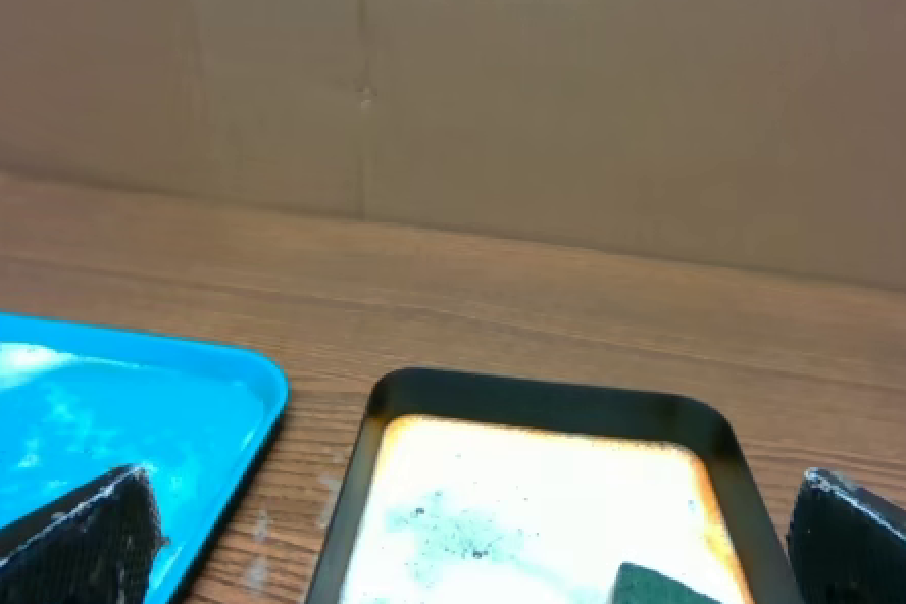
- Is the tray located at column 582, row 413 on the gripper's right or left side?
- Right
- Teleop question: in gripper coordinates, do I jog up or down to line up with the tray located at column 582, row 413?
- Down
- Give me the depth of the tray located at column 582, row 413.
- About 0.364 m
